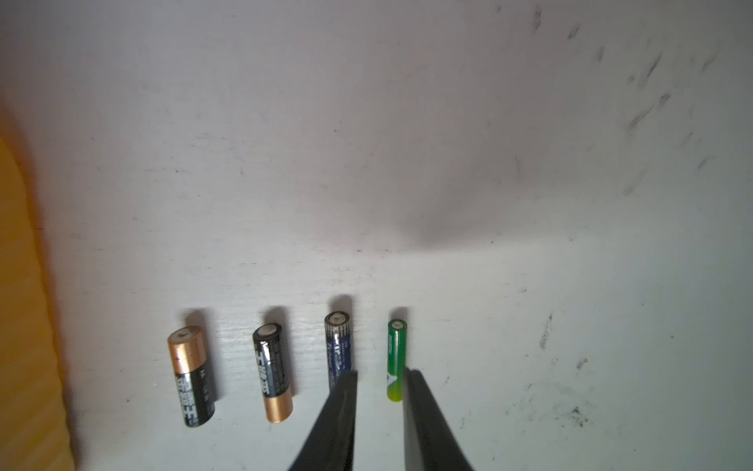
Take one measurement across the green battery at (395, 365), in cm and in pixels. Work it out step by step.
Physical size ≈ 4.5 cm
Edge pixels: (395, 402), (397, 318)
Apparent size = √((397 - 395)² + (402 - 318)²) = 84 px
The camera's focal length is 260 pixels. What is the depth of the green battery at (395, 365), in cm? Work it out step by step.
Distance = focal length × physical size / apparent size = 260 × 4.5 / 84 = 13.9 cm
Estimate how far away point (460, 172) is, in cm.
12.7
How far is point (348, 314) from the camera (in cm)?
13.6
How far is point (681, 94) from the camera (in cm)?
12.4
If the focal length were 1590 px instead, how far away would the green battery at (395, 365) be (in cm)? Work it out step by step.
Distance = focal length × physical size / apparent size = 1590 × 4.5 / 84 = 85.2 cm
